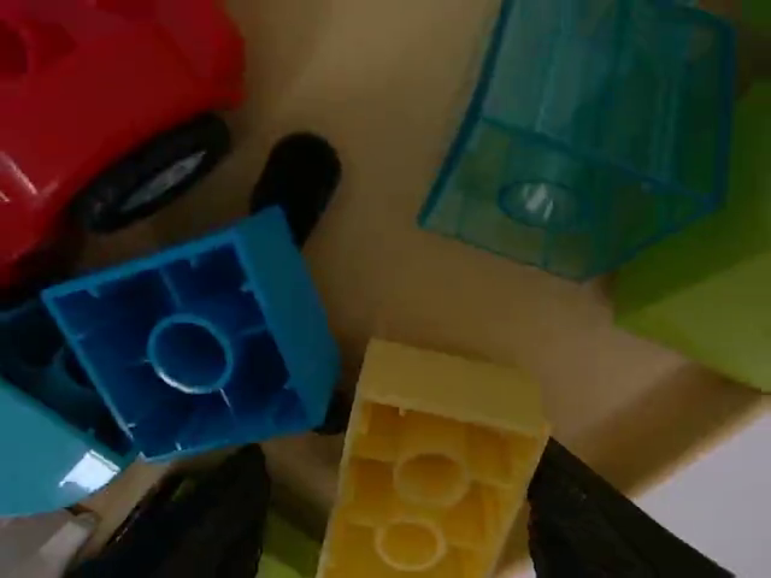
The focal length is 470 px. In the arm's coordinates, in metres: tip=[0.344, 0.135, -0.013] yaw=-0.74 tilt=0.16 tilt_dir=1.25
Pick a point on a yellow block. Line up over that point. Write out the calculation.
Yellow block: pixel (416, 483)
Spot straight below the gripper: (398, 464)
Error right in the picture ≈ 0.004 m
Error up in the picture ≈ 0.008 m, ignoring height (the point only appears below the landing spot because of the viewpoint)
Picture right, in the arm's axes = (cos(yaw), sin(yaw)) = (cos(-0.74), sin(-0.74)) = (0.738, -0.674)
Picture up, in the arm's axes = (-sin(yaw), cos(yaw)) = (0.674, 0.738)
Move = error right × picture right + error up × picture up = 0.004 × (0.738, -0.674) + 0.008 × (0.674, 0.738) = (0.008, 0.003) m
New position = tip + move = (0.344, 0.135) + (0.008, 0.003) = (0.352, 0.138) m
Distance to move = √(0.008² + 0.003²) = 0.009 m
Already lined up (within 0.02 m)? 0.009 < 0.02, so yes
